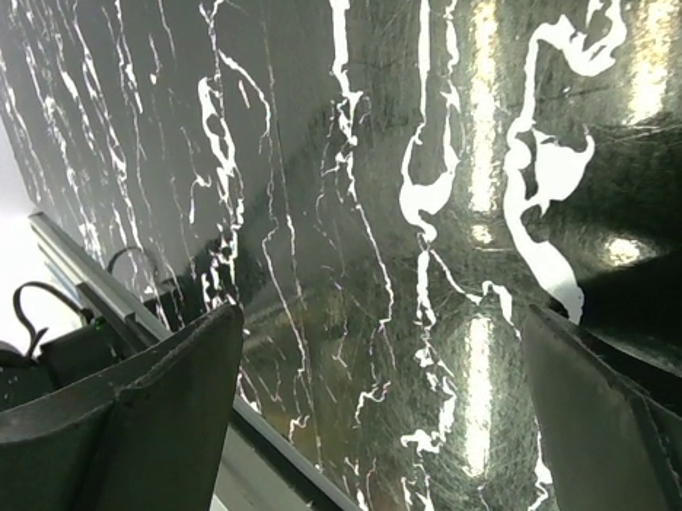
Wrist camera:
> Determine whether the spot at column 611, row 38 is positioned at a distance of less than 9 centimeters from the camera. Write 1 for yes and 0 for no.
0
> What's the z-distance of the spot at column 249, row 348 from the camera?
32.7 centimeters
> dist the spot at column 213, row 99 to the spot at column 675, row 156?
19.7 centimeters
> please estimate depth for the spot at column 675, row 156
10.8 centimeters
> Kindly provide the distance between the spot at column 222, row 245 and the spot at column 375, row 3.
17.7 centimeters
